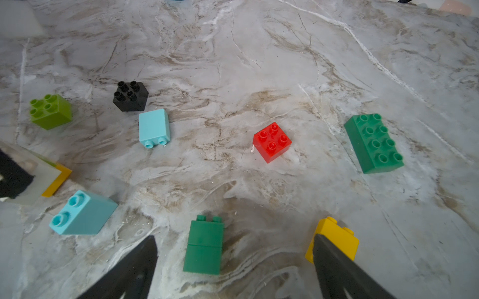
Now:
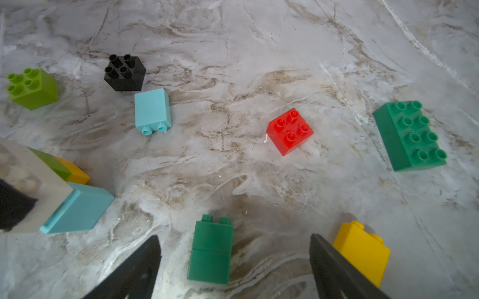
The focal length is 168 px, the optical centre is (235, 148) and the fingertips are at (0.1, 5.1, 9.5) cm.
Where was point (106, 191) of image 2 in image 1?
[111, 198]
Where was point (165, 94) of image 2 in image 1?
[165, 113]
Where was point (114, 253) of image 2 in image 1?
[119, 253]
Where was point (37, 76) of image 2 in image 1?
[55, 101]
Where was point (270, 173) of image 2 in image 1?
[256, 178]
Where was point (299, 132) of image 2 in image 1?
[279, 142]
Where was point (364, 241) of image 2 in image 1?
[337, 234]
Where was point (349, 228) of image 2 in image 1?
[324, 222]
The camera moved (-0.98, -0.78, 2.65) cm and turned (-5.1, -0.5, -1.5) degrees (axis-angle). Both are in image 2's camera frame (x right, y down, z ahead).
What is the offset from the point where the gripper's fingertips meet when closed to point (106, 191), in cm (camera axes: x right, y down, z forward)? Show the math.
Match in image 1: (111, 198)
Lens distortion: small, but non-square pixels can throw off triangulation
Estimated depth ≈ 16.1 cm
Right of the camera ≈ -12.4 cm
Down from the camera ≈ 3.8 cm
From the fingertips = (right, down, depth) - fingertips = (-12.4, 3.8, 16.1) - (0.1, 5.1, 9.5) = (-12.5, -1.3, 6.6) cm
Between the fingers? no
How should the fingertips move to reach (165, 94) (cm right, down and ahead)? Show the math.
Match in image 1: (165, 113)
Lens distortion: small
Without the rotation = (165, 113) rotated by (5.1, 0.5, 1.5) degrees = (166, 95)
Disparity in x = 166 - 165 = 1 px, too small to triangulate
Estimated depth ≈ 18.5 cm
Right of the camera ≈ -7.7 cm
Down from the camera ≈ -5.6 cm
From the fingertips = (right, down, depth) - fingertips = (-7.7, -5.6, 18.5) - (0.1, 5.1, 9.5) = (-7.8, -10.7, 9.0) cm
Between the fingers? no
